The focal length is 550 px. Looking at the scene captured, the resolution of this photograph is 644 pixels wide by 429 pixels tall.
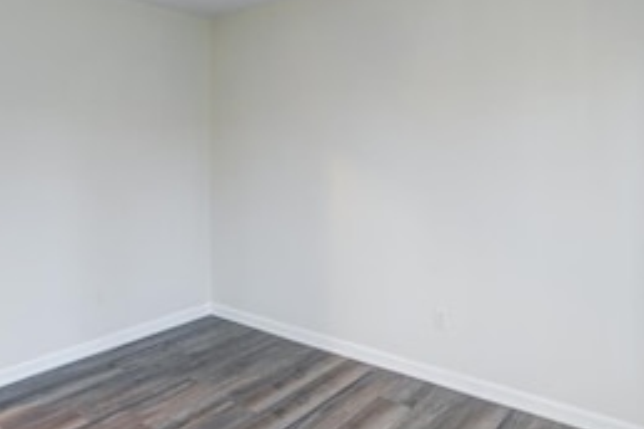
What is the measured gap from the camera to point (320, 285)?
152 inches

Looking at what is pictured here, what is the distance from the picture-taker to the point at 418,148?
339cm

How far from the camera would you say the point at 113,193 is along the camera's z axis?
3.53 metres

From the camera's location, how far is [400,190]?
3.48 m

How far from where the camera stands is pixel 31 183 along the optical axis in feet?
9.81

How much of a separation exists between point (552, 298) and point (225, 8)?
2772 mm

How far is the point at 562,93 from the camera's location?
2959 millimetres

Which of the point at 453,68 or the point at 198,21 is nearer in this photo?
the point at 453,68

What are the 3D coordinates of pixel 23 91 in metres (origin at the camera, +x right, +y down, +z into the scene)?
(-1.79, -0.74, 2.87)

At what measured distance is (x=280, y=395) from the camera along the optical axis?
10.4ft

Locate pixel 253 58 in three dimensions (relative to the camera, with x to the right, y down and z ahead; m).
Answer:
(-0.56, -1.19, 3.97)

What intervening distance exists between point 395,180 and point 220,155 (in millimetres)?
1462

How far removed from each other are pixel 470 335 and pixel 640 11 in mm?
1788

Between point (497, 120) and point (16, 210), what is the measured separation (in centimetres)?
274

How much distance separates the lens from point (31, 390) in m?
2.93

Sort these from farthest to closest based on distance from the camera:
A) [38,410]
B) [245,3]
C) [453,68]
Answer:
[245,3]
[453,68]
[38,410]

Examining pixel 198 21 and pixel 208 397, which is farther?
pixel 198 21

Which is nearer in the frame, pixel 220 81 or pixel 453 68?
pixel 453 68

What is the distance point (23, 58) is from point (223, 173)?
179 cm

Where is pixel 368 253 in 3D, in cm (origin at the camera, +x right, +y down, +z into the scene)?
(21, 21, 364)

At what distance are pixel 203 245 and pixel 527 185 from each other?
2372mm

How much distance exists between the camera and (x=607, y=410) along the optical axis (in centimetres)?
305

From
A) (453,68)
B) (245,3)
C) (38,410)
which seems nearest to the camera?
(38,410)
